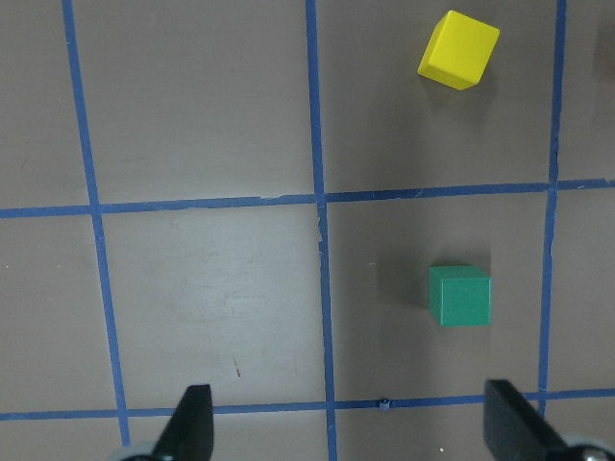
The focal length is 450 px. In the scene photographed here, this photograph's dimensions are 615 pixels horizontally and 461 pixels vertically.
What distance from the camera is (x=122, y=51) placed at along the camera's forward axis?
448mm

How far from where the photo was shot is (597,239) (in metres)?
0.484

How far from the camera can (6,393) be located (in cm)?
53.2

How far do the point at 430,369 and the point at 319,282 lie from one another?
0.164 meters

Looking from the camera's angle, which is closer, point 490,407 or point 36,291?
point 490,407

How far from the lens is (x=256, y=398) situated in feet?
1.734

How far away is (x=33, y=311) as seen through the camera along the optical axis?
510 millimetres

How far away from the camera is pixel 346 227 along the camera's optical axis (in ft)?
1.591

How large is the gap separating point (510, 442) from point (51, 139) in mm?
502

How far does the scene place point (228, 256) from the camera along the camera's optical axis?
494 mm

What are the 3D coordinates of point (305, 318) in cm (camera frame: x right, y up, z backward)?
(-1.2, -10.0, -50.8)

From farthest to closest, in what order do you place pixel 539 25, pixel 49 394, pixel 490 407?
pixel 49 394
pixel 539 25
pixel 490 407

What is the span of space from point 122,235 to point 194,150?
125 millimetres

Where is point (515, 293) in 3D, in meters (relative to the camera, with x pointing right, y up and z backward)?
(0.222, -0.071, -0.497)

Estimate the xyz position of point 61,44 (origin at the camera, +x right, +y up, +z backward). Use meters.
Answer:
(-0.254, 0.185, -0.447)

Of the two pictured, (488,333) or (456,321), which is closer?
(456,321)

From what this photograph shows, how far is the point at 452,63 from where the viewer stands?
403mm

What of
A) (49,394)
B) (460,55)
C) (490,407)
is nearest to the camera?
(490,407)

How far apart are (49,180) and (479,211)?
45.8 cm

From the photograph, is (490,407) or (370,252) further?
(370,252)

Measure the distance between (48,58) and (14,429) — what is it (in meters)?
0.437

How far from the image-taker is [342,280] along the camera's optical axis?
49.8 centimetres

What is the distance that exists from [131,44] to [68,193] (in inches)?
6.68
